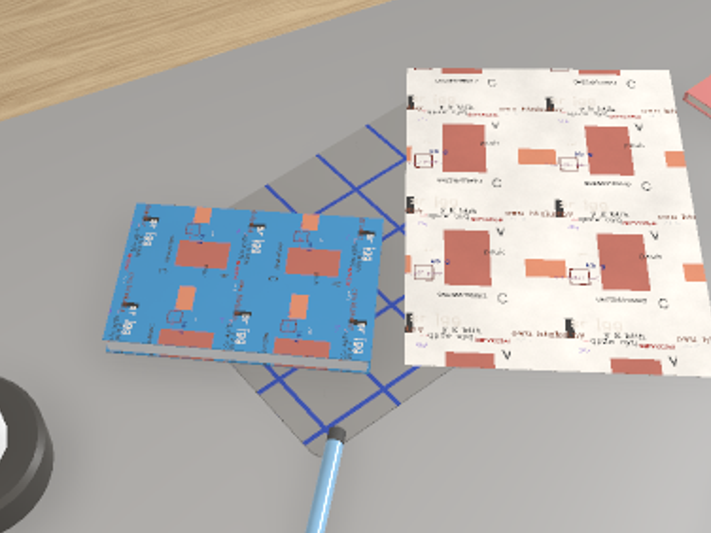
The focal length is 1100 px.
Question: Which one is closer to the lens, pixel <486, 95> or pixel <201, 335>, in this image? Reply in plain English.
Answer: Closer: pixel <201, 335>

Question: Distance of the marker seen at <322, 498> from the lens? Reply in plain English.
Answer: 0.687 meters or so.

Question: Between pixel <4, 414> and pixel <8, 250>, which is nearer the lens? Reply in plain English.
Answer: Pixel <4, 414> is in front.

